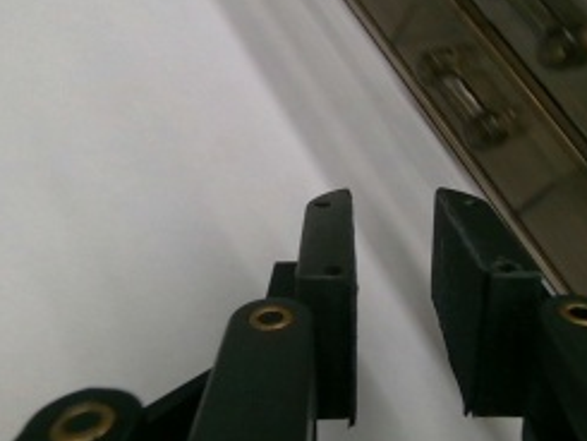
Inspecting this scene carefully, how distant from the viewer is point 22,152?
0.126 m

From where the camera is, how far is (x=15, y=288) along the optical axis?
0.112 meters

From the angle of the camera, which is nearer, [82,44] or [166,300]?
[166,300]

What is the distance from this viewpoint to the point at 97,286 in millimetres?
116

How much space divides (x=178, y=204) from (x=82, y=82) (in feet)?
0.138

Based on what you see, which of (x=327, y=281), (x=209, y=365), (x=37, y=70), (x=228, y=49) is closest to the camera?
(x=327, y=281)

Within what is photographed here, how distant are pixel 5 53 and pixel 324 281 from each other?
0.111 metres

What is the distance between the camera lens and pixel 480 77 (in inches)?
5.69

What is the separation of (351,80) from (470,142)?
1.70 inches

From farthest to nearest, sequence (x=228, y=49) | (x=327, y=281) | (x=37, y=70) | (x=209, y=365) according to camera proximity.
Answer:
(x=228, y=49), (x=37, y=70), (x=209, y=365), (x=327, y=281)

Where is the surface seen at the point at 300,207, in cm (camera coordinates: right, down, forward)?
(0.2, -0.4, 13.9)

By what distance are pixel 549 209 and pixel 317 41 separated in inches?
3.55

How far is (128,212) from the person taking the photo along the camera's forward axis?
0.126 meters

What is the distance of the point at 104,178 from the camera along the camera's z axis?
0.128m

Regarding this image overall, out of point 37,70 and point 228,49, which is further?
point 228,49

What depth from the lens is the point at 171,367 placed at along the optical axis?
113mm

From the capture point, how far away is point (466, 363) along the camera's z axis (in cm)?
8.1

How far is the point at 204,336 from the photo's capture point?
0.117 m

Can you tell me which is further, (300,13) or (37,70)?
(300,13)

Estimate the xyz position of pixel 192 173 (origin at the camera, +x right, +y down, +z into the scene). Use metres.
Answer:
(-0.025, -0.012, 0.135)

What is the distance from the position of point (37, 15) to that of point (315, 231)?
0.108 metres

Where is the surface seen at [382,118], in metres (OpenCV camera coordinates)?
(0.028, -0.032, 0.161)

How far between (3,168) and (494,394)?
4.41 inches
